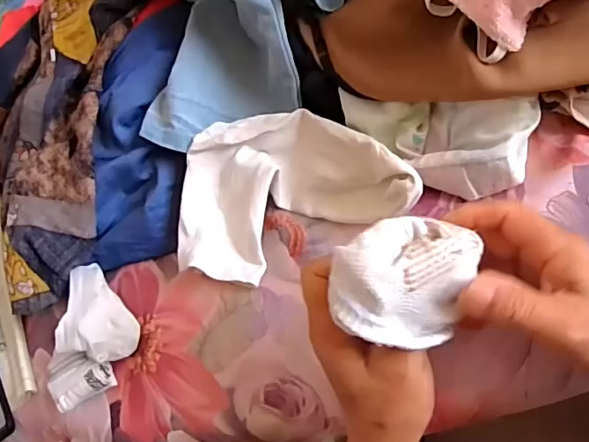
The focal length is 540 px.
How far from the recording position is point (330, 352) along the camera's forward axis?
11.82 inches

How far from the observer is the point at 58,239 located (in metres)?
0.464

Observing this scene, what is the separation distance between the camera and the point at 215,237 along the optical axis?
0.435 metres

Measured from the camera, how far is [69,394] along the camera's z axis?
456 mm

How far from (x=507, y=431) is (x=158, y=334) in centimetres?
58.1

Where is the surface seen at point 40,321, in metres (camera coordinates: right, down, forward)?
(-0.279, 0.117, 0.538)

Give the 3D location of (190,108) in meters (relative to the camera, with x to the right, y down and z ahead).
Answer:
(-0.088, -0.091, 0.439)

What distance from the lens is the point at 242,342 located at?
41.4cm

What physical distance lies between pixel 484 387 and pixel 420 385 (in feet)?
0.303

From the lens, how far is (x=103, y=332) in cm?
43.8

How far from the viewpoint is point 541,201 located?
0.339 m

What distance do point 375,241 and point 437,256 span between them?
3.4 cm

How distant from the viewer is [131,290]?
1.585ft

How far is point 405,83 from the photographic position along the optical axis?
0.364 meters

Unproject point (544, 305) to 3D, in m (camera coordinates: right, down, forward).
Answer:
(0.120, 0.046, 0.245)

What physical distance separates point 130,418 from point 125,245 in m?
0.157
